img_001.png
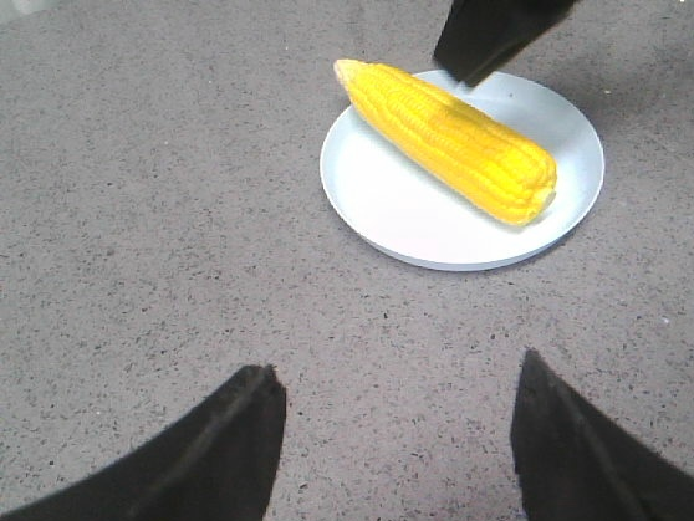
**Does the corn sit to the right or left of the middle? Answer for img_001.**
right

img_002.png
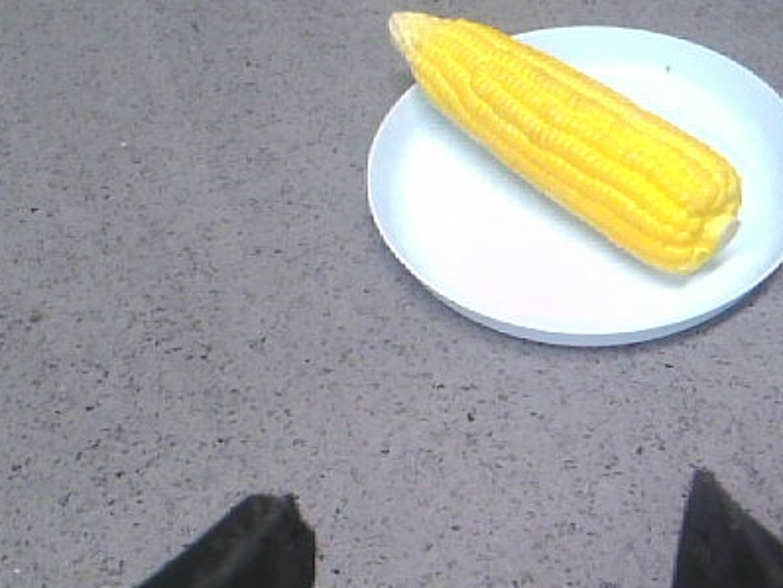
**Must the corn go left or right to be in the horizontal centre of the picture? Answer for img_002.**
left

